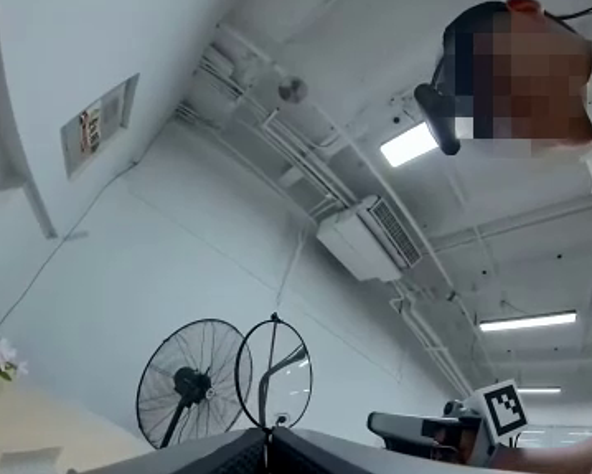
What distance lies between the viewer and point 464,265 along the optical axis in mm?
3286

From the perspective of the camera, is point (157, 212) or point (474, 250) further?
point (474, 250)

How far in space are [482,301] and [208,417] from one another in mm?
4384

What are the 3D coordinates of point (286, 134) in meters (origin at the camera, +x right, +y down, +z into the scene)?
(-0.076, -0.924, 2.270)

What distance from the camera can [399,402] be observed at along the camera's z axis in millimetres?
3196

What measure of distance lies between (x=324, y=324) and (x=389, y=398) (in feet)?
5.830

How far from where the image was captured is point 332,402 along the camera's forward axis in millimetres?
2355

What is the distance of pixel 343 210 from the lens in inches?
106.44

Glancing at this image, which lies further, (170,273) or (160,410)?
(170,273)

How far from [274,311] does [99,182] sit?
6.011 ft

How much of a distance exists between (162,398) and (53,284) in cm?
110.9

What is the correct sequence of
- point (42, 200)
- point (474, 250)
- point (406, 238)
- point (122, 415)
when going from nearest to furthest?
point (42, 200) → point (122, 415) → point (406, 238) → point (474, 250)

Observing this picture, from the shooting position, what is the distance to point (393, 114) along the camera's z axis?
2.078m

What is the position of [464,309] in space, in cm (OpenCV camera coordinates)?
(228.9, 85.3, 298.5)

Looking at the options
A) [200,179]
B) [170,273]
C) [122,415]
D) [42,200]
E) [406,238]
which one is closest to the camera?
[42,200]

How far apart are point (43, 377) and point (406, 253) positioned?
3312mm

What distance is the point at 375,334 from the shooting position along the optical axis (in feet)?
10.595

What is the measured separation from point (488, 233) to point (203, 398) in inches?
129.45

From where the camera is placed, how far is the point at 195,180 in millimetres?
2235

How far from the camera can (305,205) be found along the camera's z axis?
2.896 meters

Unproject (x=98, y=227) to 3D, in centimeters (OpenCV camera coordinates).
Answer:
(-143.8, -14.9, 153.9)

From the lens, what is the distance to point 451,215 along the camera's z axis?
2.705 m

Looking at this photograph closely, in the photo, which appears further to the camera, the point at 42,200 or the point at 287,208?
the point at 287,208
